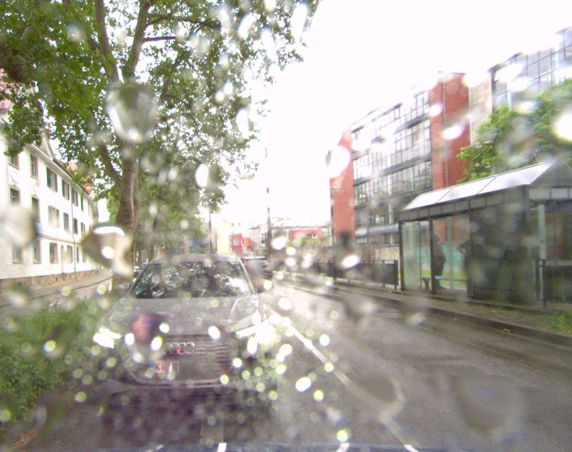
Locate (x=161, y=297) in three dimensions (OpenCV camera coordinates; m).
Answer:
(-1.95, 1.09, 5.25)

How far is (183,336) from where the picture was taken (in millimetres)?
3083

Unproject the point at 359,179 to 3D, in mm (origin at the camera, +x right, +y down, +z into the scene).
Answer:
(8324, -5599, 48121)

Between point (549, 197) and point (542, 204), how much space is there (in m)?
0.24

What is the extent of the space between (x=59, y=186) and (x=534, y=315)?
3233cm

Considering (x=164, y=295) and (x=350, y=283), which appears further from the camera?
(x=350, y=283)

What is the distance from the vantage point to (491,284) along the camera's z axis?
9.48 m

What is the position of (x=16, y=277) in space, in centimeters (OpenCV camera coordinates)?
(-1629, 301, 1907)

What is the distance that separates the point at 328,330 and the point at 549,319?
4.12 metres

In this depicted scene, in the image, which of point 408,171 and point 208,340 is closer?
point 208,340

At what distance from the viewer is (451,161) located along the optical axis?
3720cm

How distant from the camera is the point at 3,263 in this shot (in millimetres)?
17758

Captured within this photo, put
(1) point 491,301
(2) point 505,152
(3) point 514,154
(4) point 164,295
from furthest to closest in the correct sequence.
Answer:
(3) point 514,154
(2) point 505,152
(1) point 491,301
(4) point 164,295

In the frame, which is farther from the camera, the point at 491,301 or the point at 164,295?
the point at 491,301

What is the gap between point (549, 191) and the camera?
29.1ft

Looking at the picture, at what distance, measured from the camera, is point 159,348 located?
289 cm

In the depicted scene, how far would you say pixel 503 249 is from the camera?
30.1 feet

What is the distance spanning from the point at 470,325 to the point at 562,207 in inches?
150

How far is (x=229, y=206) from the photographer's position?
72.7ft

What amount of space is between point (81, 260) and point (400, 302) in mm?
34740

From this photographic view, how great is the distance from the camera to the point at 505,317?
879cm

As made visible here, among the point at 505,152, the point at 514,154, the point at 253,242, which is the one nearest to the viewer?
the point at 505,152

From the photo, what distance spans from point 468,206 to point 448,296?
94.0 inches
